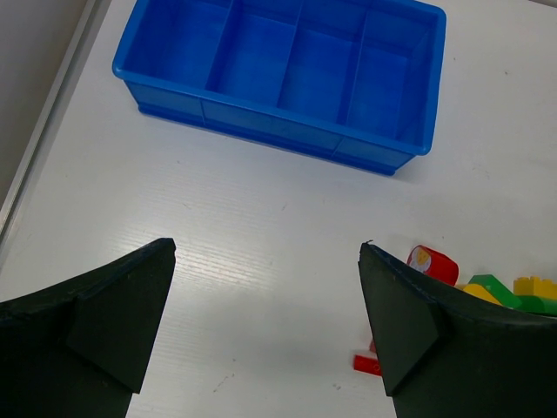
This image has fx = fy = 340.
Could you estimate how far the red brick at (431,265) is from the fingertips of the gripper in cm? Digits only.
27.2
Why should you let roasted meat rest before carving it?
Resting lets the juices settle back into the meat so fewer run out when it is cut.
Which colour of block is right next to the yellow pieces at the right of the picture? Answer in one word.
Green
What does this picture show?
A view from a gripper over a pale surface, with a blue divided container at the top and some red, green and yellow items at the lower right.
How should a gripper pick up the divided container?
Grip one of its side walls at the rim and lift it slowly while keeping it level.
